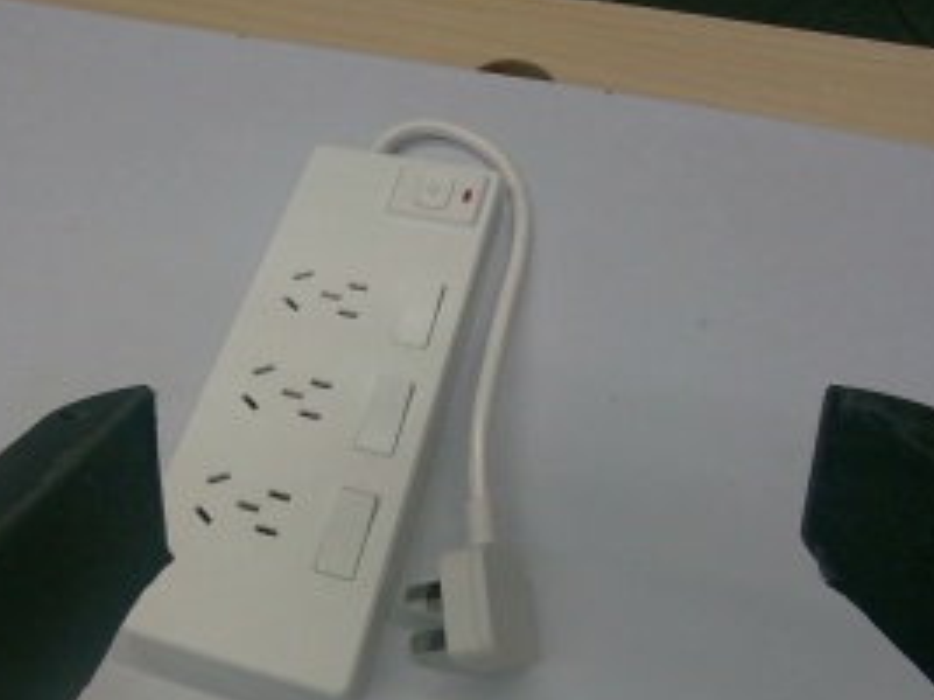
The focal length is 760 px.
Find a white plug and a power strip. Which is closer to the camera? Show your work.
White plug: at (477, 617), depth: about 22.5 cm
Power strip: at (327, 428), depth: about 27.0 cm
Depths: 22.5 < 27.0
Closer: white plug
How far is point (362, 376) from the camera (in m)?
0.278
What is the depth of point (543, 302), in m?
0.316
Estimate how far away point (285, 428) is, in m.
0.271
